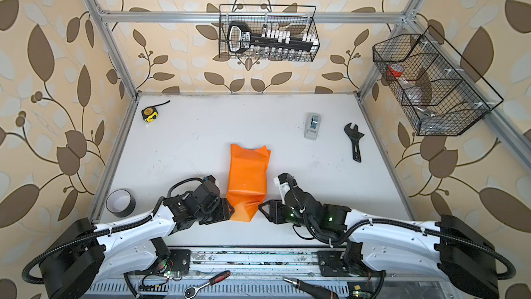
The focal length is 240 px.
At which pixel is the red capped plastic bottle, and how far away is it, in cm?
(396, 70), 89.0 cm
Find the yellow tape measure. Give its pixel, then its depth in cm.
(148, 114), 110.3 cm
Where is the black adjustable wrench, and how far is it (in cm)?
(354, 133), 105.8 cm
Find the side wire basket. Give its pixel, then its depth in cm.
(424, 74), 81.6 cm
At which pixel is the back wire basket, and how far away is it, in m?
(246, 32), 0.832 m
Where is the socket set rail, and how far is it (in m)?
(241, 40), 0.861 m
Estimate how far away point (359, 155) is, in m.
0.993
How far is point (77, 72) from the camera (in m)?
0.843
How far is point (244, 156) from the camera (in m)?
0.930
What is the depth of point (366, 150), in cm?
102.3
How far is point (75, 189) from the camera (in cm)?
83.4
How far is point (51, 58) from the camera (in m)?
0.727
